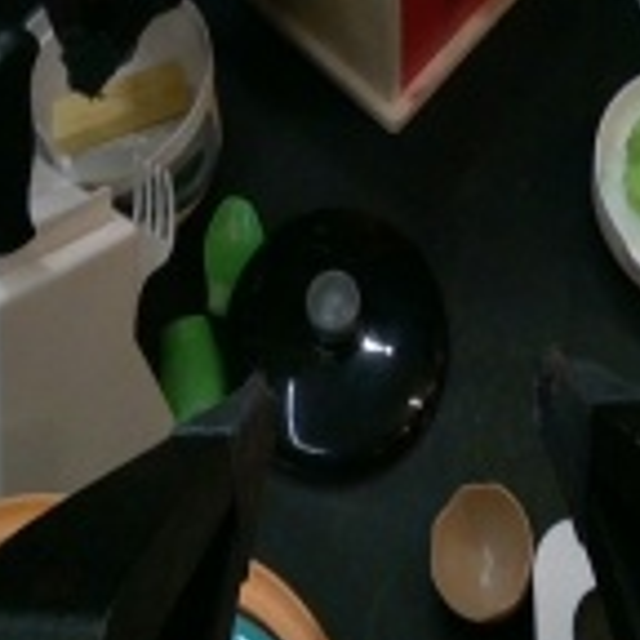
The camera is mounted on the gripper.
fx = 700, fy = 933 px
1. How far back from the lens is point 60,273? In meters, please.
Around 0.249 meters.
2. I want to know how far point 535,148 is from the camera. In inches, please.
Around 16.2 inches.
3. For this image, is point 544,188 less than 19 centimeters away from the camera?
Nope.
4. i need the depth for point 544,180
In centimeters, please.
Around 40.1 centimeters.
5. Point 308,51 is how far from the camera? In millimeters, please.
Around 447 millimeters.
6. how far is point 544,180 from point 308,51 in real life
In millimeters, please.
Around 162 millimeters.
